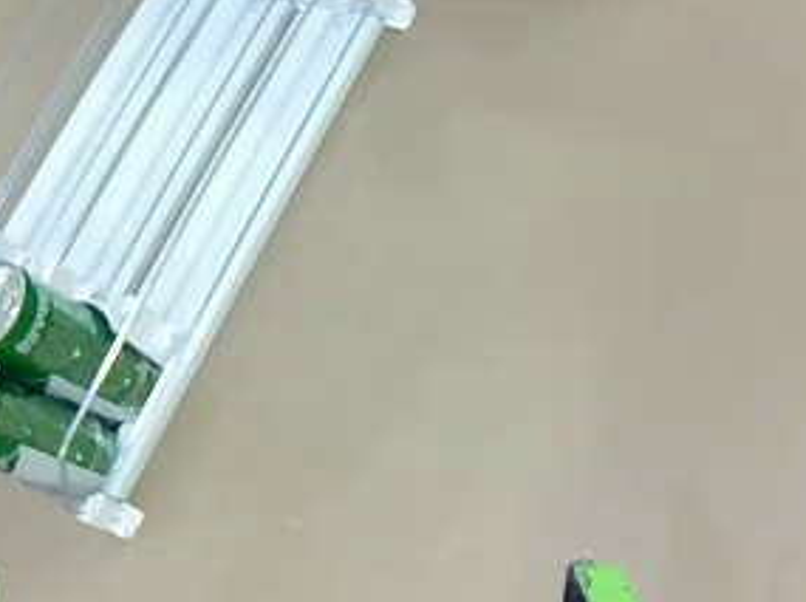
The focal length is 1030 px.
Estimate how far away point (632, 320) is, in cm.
50.9
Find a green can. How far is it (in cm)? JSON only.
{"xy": [15, 326], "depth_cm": 50.5}
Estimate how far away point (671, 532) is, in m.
0.458
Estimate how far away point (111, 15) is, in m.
0.787
